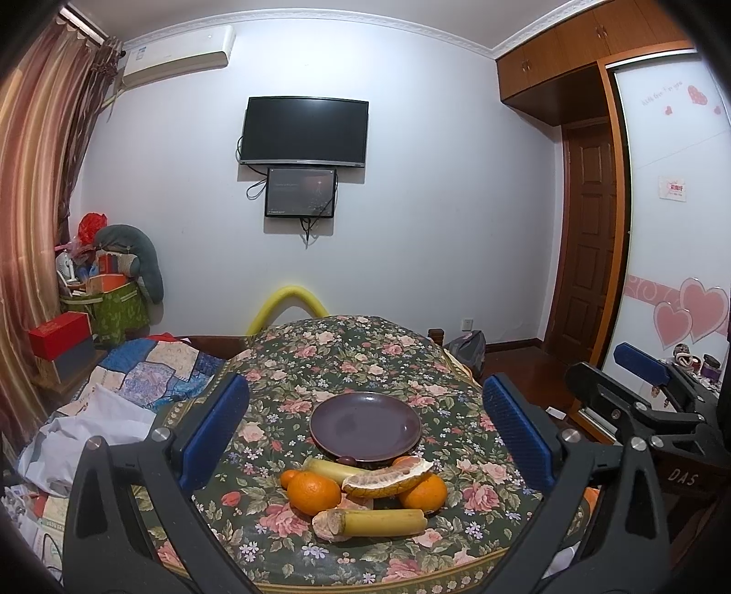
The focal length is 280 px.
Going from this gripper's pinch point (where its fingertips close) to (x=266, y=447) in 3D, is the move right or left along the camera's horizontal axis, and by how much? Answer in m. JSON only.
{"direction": "left", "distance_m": 0.159}

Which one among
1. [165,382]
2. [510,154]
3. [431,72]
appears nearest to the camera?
[165,382]

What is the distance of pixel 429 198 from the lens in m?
1.727

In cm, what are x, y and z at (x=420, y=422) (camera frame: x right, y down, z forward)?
(9.6, 22.8, 46.1)

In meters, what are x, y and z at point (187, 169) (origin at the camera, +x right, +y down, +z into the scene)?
(-1.098, -0.770, 1.339)

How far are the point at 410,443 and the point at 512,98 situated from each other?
2298 millimetres

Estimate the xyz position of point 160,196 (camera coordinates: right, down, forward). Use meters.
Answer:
(-1.290, -0.614, 1.330)

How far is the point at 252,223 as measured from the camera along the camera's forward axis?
1.527m

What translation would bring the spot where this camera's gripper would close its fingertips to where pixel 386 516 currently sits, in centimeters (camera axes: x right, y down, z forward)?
(2.2, 21.0, 11.0)

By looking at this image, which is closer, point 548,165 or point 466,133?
point 466,133

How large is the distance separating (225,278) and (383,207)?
1.069 meters

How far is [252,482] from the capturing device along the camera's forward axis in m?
0.295

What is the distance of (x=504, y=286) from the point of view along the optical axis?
2038 millimetres

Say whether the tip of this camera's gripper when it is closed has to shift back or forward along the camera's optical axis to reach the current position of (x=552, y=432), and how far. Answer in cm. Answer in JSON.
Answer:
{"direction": "back", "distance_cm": 5.8}

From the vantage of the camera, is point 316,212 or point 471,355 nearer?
point 316,212

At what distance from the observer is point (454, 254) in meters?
1.865

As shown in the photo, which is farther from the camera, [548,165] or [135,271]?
[548,165]

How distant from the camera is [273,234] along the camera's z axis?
1.572 meters

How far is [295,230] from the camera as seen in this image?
1.598m

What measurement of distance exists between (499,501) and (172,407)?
0.605 m

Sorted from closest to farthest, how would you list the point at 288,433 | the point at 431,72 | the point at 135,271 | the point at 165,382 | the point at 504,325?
the point at 288,433 → the point at 165,382 → the point at 135,271 → the point at 431,72 → the point at 504,325

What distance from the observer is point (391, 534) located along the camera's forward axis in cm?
23.0

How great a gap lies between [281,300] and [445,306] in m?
1.124

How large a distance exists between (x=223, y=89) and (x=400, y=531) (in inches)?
82.70

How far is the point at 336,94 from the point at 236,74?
695mm

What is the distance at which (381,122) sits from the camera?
5.048 feet

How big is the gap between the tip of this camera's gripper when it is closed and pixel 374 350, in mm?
702
